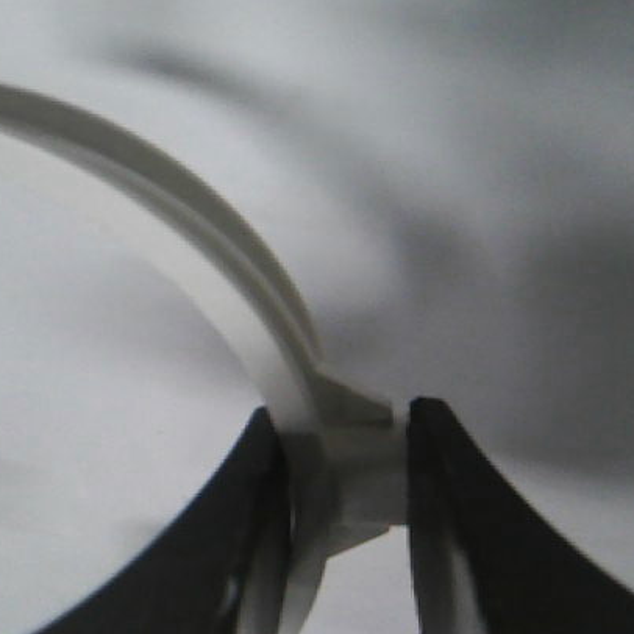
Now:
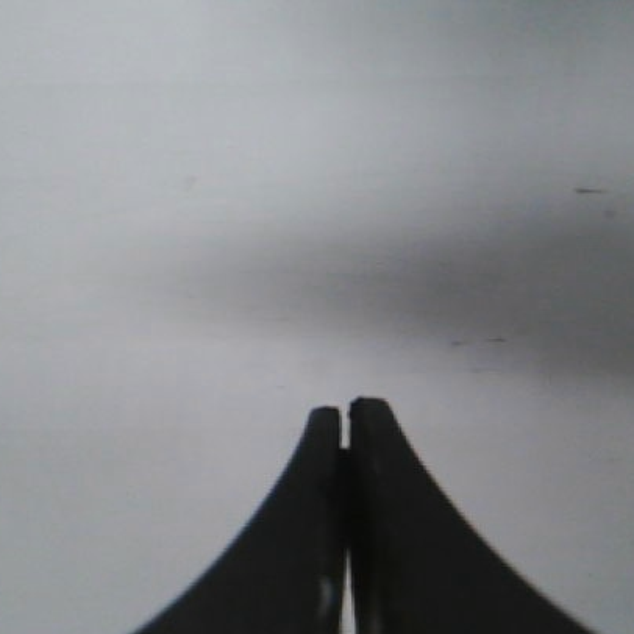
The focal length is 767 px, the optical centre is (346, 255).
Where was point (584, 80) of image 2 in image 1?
out of view
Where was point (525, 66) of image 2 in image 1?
out of view
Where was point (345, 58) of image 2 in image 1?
out of view
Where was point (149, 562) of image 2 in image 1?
out of view
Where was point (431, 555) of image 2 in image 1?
on the gripper
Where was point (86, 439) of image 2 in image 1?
out of view
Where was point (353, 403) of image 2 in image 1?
on the gripper
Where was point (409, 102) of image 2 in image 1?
out of view
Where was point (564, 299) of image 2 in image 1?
out of view
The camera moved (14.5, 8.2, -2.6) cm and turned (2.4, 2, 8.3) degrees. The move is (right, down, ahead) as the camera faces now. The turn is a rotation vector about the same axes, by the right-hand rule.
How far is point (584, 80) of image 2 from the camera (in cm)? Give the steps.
In image 1: out of view, so can't triangulate
Depth by eye: about 20.4 cm
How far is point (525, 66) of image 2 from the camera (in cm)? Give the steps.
In image 1: out of view, so can't triangulate
Depth by eye: about 20.2 cm
